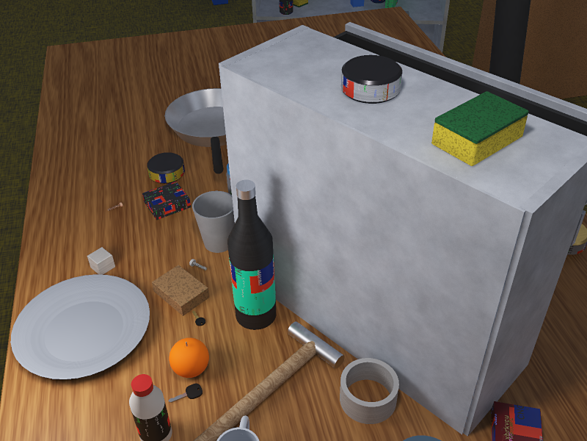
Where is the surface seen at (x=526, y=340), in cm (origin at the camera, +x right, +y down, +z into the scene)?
(36.2, 18.7, 100.9)

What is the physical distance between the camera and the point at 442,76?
104.2cm

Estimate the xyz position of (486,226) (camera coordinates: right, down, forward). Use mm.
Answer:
(229, 7, 768)

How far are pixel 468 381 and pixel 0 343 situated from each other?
1.52m

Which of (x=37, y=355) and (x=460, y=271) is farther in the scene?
(x=37, y=355)

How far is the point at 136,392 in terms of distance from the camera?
3.042 ft

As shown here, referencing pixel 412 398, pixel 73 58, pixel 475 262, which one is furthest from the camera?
pixel 73 58

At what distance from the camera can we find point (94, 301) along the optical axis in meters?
1.23

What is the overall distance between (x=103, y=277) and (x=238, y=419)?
0.42 m

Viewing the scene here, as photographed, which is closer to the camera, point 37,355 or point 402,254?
point 402,254

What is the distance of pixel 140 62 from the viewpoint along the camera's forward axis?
1983mm

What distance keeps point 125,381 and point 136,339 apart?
7.8 centimetres

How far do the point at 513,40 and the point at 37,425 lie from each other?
1.16 meters

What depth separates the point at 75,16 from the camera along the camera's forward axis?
147.97 inches

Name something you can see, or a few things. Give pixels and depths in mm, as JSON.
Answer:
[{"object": "box", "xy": [166, 200], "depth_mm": 1426}, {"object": "cup", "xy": [214, 226], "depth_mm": 1277}]

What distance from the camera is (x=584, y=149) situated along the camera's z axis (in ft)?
2.65

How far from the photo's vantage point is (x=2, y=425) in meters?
1.04

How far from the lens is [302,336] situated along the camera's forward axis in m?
1.14
